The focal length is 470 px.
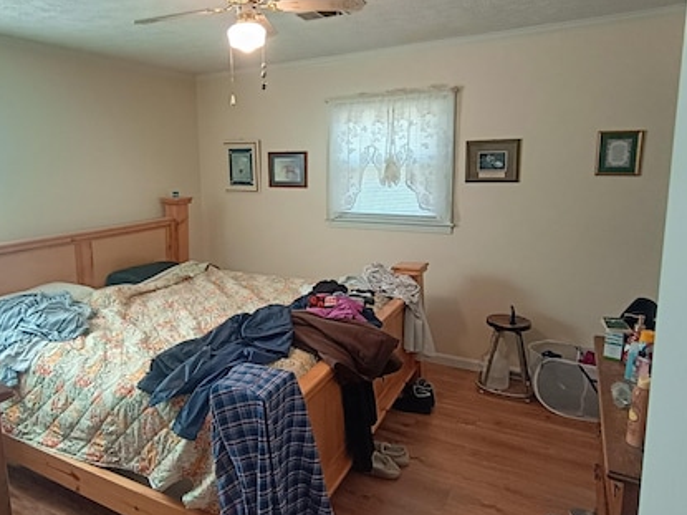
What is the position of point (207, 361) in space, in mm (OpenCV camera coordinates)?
(-559, 420, 1844)

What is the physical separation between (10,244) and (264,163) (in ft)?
7.27

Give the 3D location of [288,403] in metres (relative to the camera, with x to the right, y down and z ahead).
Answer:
(-0.21, 0.51, 1.66)

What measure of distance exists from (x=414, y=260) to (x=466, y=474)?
1.69 m

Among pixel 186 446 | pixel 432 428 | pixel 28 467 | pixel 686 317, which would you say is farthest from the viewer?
pixel 432 428

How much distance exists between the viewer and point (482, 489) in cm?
249

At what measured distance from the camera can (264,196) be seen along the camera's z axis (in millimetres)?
4319

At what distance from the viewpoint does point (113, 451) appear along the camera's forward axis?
1.82 meters

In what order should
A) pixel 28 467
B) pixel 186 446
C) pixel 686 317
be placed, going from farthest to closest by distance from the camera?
pixel 28 467 > pixel 186 446 > pixel 686 317

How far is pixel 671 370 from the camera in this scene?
0.85 metres

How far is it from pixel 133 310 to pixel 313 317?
4.10 feet

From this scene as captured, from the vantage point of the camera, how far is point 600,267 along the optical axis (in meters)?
3.41

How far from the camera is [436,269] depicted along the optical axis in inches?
151

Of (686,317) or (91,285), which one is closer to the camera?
(686,317)

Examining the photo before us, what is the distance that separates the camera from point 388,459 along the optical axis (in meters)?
2.58

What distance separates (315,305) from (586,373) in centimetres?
184

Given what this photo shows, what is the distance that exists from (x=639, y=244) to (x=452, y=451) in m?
1.79

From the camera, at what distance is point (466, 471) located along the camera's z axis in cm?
262

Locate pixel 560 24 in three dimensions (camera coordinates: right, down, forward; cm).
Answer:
(137, -152, 319)

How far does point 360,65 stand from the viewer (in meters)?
3.73

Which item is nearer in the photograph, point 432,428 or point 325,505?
point 325,505

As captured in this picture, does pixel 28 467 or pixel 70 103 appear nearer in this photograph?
pixel 28 467

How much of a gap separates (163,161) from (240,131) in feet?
2.58
